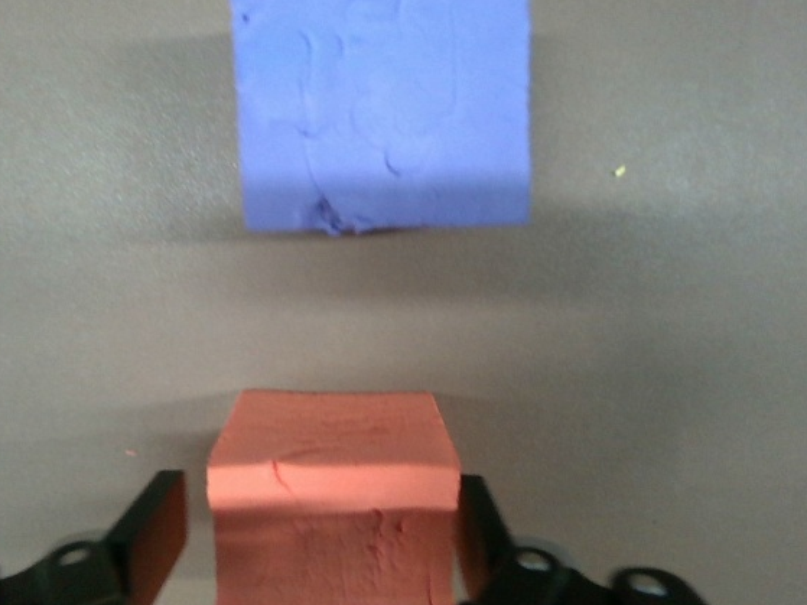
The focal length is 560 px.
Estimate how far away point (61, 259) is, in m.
0.176
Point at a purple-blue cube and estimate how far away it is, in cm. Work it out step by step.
Position in the image: (384, 59)
Edges: (238, 92), (527, 92)
Size in the image = 527 − 238 = 289 px
Actual size ≈ 6.0 cm
Depth = focal length × actual size / size in the image = 560 × 6.0 / 289 = 11.6 cm
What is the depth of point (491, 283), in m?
0.182
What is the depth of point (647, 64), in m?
0.172
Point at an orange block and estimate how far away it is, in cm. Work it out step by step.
Position in the image: (332, 491)
Edges: (214, 517), (454, 517)
Size in the image = 454 − 214 = 240 px
Actual size ≈ 5.7 cm
Depth = focal length × actual size / size in the image = 560 × 5.7 / 240 = 13.3 cm
